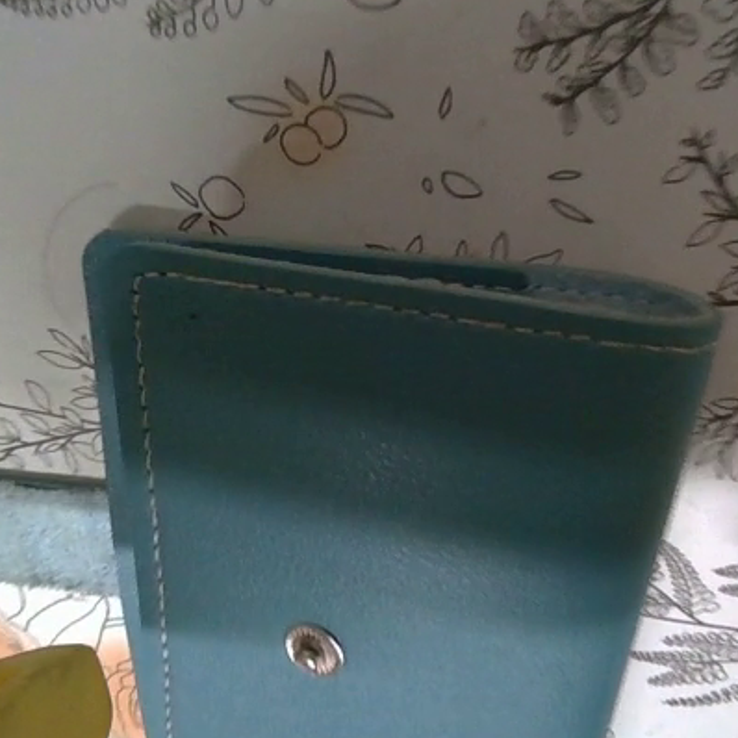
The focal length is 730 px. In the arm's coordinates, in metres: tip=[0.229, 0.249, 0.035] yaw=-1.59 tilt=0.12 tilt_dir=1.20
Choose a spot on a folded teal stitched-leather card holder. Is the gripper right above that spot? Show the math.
Folded teal stitched-leather card holder: at (399, 510)
Spot straight below the gripper: (452, 659)
Error right in the picture ~ -0.005 m
Error up in the picture ~ 0.023 m
Picture right, in the arm's axes = (cos(yaw), sin(yaw)) = (cos(-1.59), sin(-1.59)) = (-0.019, -1.000)
Picture up, in the arm's axes = (-sin(yaw), cos(yaw)) = (1.000, -0.019)
Move = error right * picture right + error up * picture up = -0.005 * (-0.019, -1.000) + 0.023 * (1.000, -0.019) = (0.023, 0.005) m
Goal = tip + move = (0.229, 0.249) + (0.023, 0.005) = (0.252, 0.254) m
Distance to move = sqrt(0.023**2 + 0.005**2) = 0.024 m
Lined up (within 0.02 m)? 0.024 >= 0.02, so no
